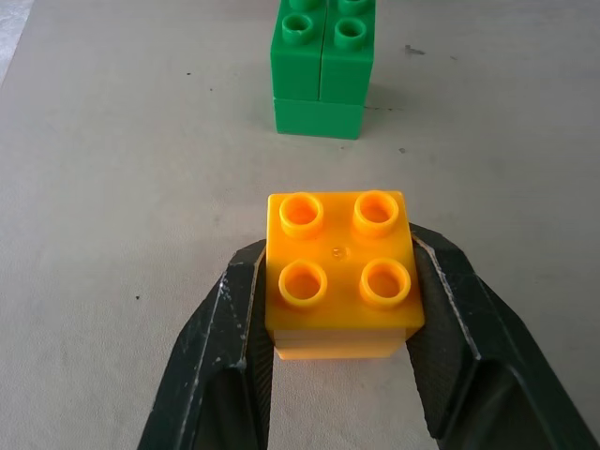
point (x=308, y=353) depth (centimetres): 10.0
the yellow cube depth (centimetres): 8.0
